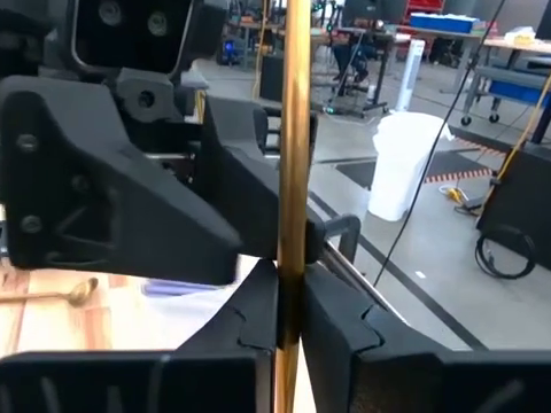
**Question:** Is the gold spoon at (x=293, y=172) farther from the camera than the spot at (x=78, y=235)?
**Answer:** no

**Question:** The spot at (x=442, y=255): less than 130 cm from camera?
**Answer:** no

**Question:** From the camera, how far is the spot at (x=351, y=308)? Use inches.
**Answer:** 2.9 in

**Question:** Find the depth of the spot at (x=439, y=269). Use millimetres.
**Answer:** 1946 mm

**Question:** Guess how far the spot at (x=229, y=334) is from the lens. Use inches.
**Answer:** 2.5 in

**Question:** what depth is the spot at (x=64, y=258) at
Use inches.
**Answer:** 4.5 in

